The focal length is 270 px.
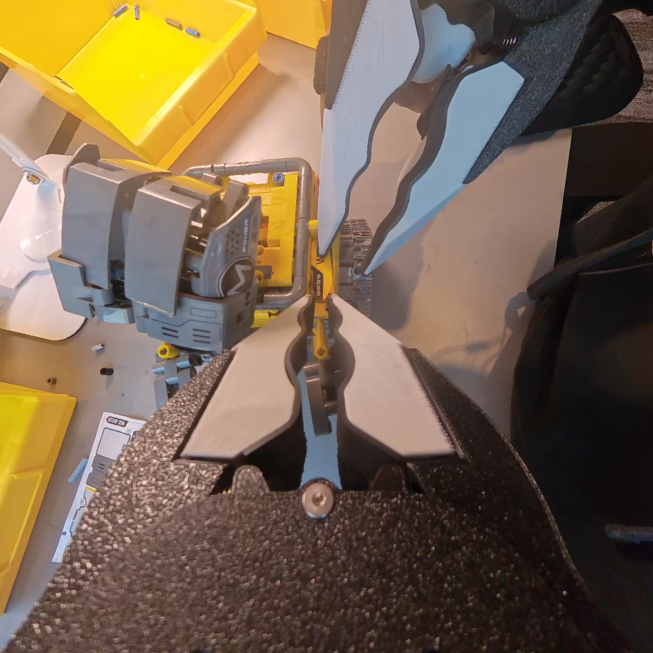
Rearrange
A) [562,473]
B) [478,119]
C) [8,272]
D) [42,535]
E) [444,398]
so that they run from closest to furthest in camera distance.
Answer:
[444,398] < [478,119] < [562,473] < [42,535] < [8,272]

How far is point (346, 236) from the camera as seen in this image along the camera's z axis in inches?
7.39

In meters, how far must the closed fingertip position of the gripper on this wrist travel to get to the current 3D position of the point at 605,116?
0.347

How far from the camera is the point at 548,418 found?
7.00 inches

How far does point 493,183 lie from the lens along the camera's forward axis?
26.8cm

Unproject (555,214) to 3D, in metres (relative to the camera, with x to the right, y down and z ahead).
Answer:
(0.212, -0.103, 0.253)

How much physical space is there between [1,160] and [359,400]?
1.912ft

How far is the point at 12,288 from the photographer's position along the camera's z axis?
0.308m

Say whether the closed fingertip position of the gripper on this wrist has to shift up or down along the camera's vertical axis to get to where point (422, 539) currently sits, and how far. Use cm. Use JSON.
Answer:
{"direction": "down", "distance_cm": 5.1}

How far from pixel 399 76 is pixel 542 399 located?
8.01 inches

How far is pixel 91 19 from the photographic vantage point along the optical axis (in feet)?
1.259

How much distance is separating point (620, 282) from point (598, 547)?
0.488ft

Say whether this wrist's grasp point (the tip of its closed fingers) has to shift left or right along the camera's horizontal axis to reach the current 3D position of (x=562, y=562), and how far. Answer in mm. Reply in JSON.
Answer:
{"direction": "right", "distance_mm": 41}

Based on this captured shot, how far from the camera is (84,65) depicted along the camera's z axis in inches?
15.09

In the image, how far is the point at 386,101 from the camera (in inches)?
4.48

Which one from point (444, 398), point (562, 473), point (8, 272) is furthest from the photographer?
point (8, 272)

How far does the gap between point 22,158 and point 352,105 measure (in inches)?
15.77

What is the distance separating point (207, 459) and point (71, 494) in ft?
1.022

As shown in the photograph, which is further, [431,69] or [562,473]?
[562,473]

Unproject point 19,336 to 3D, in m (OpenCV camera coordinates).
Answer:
(-0.338, 0.011, 0.302)

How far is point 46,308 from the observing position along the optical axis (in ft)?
0.991

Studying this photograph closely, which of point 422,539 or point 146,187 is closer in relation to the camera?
point 422,539

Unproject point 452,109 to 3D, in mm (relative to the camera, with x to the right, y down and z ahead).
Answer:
(53, -90, 114)

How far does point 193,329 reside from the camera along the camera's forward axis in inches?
4.51

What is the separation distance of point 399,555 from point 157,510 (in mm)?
46

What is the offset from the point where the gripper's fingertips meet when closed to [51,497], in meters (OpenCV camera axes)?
(-0.258, 0.174, 0.104)
